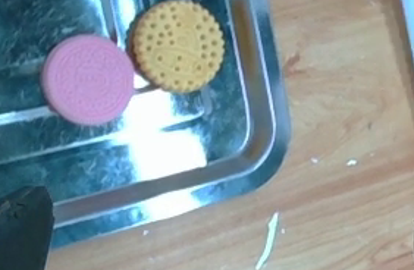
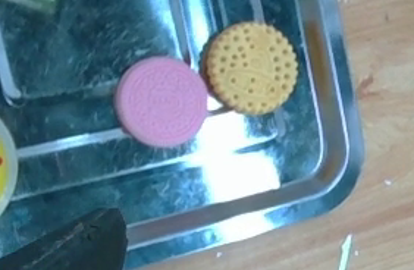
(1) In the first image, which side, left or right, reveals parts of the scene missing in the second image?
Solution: Right
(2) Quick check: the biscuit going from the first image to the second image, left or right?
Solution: Right
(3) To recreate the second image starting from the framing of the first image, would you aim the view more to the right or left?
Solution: Left
